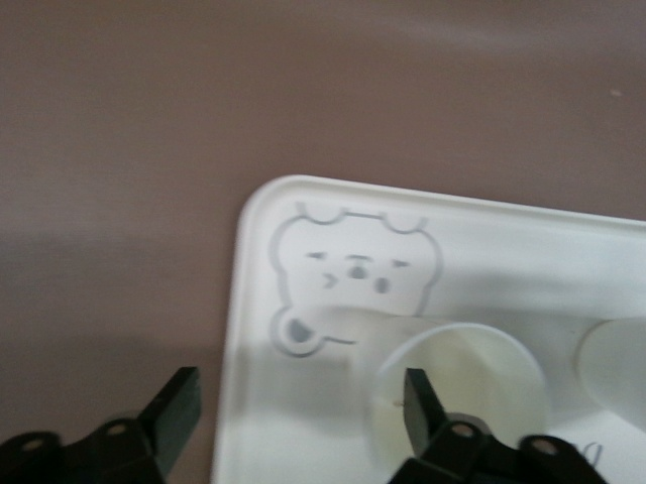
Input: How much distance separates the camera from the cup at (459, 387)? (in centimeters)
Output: The camera is 23.0 cm from the cup at (459, 387).
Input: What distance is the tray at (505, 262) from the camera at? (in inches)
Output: 9.6 in.
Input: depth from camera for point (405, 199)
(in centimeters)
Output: Approximately 23.5 cm.
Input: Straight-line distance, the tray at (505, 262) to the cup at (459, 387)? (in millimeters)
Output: My estimate is 82 mm.
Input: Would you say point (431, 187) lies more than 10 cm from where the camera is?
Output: Yes.
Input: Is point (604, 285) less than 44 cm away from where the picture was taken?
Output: Yes.
